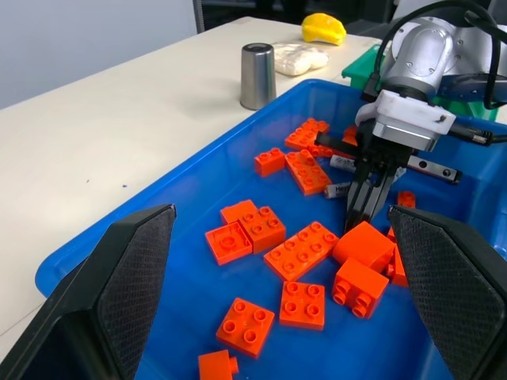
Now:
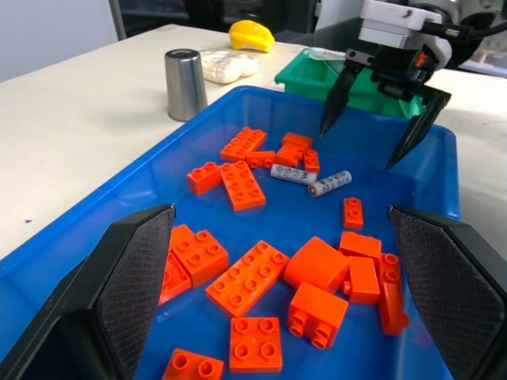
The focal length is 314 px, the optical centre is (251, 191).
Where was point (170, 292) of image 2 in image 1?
[234, 254]
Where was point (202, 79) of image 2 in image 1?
[273, 71]
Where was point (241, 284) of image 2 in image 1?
[294, 255]
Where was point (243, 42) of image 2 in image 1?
[315, 35]
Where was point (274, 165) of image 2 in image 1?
[334, 156]
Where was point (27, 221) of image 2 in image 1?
[124, 186]
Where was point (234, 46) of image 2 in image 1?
[306, 39]
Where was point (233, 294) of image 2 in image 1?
[287, 262]
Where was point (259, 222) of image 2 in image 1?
[315, 205]
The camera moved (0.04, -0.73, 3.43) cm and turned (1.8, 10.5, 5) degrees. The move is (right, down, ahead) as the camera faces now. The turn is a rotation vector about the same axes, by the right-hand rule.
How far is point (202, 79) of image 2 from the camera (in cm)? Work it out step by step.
In image 1: (273, 71)
Lens distortion: small
With the camera's turn undone = (273, 71) rotated by (-1.8, -10.5, -5) degrees = (205, 82)
Shift in x = 205 - 202 = 3 px, too small to triangulate
Depth by eye ≈ 41.6 cm
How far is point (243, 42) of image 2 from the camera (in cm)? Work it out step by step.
In image 1: (315, 35)
Lens distortion: small
With the camera's turn undone = (315, 35) rotated by (-1.8, -10.5, -5) degrees = (243, 47)
Shift in y = 47 - 42 = 5 px, too small to triangulate
Depth by eye ≈ 67.5 cm
